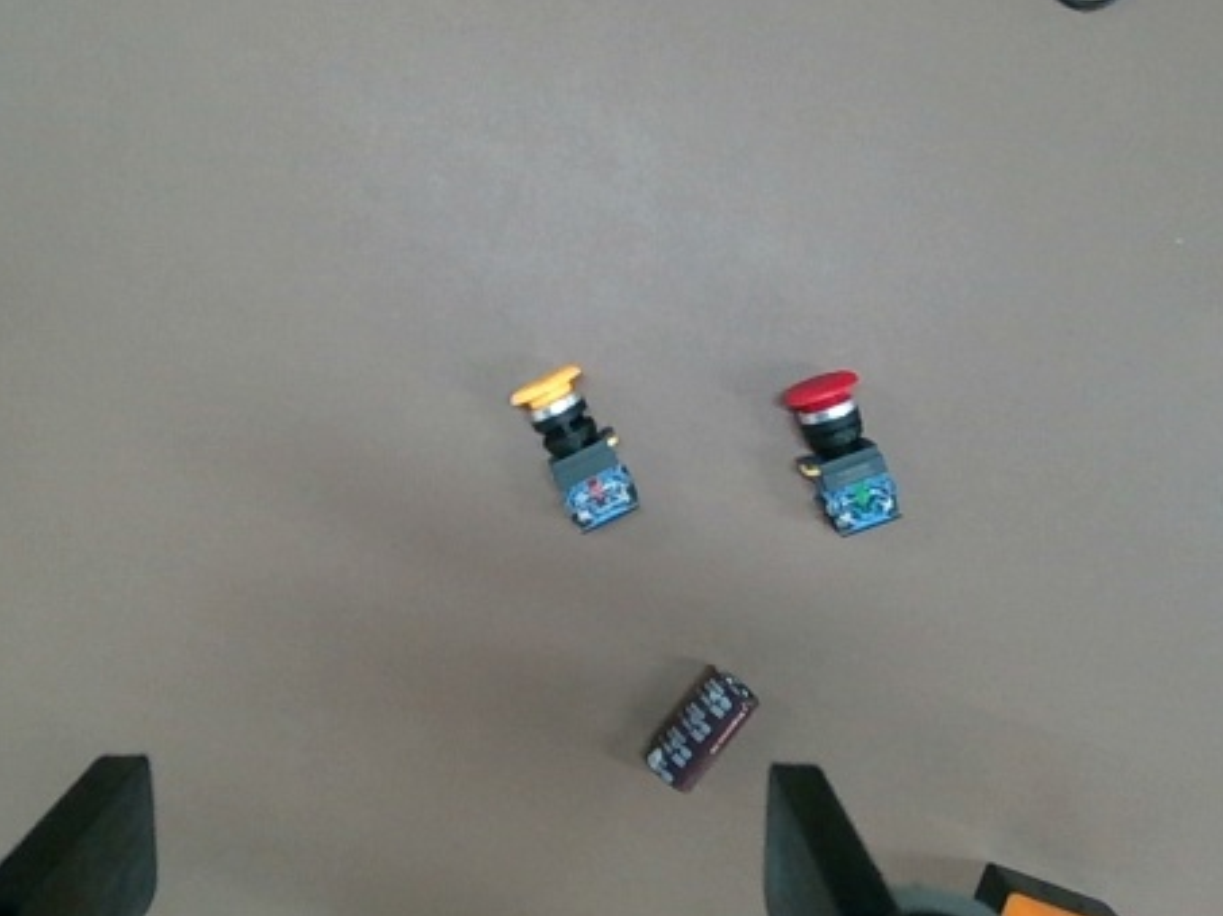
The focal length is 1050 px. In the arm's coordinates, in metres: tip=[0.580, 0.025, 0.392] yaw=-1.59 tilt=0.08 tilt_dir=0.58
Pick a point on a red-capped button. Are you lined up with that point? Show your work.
Red-capped button: at (816, 393)
Going straight down, the gripper lands at: (546, 487)
Gap right in the picture ≈ 0.136 m
Gap up in the picture ≈ 0.049 m
Picture right, in the arm's axes = (cos(yaw), sin(yaw)) = (cos(-1.59), sin(-1.59)) = (-0.019, -1.000)
Picture up, in the arm's axes = (-sin(yaw), cos(yaw)) = (1.000, -0.019)
Move = gap right × picture right + gap up × picture up = 0.136 × (-0.019, -1.000) + 0.049 × (1.000, -0.019) = (0.046, -0.137) m
Target = tip + move = (0.580, 0.025) + (0.046, -0.137) = (0.626, -0.112) m
Distance to move = √(0.046² + (-0.137)²) = 0.145 m
Lined up (within 0.02 m)? 0.145 ≥ 0.02, so no
